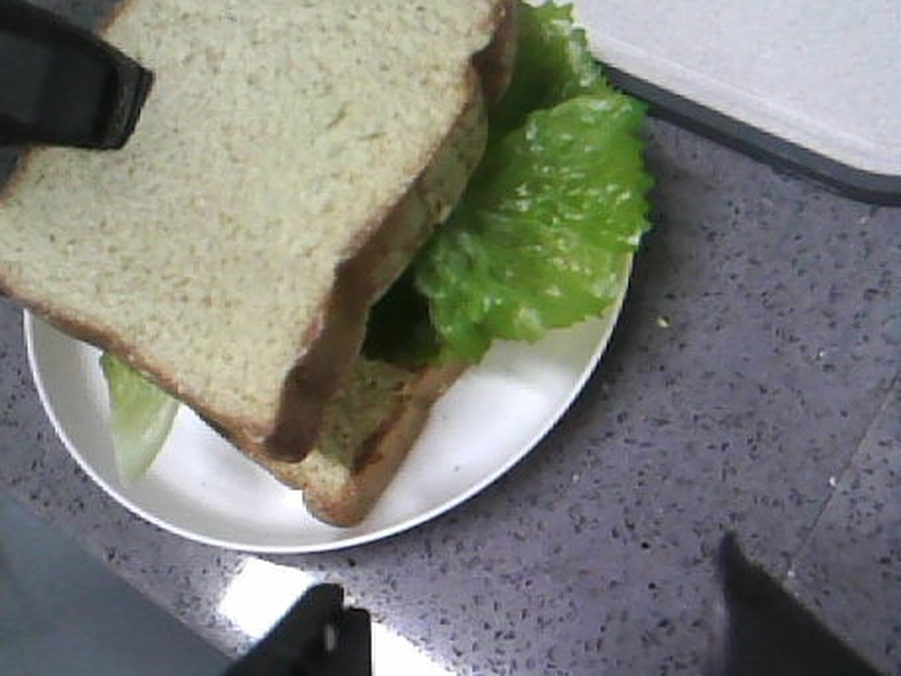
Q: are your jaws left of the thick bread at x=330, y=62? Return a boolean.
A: false
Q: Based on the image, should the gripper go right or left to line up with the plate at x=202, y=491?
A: left
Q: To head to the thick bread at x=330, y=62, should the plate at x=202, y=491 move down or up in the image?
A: up
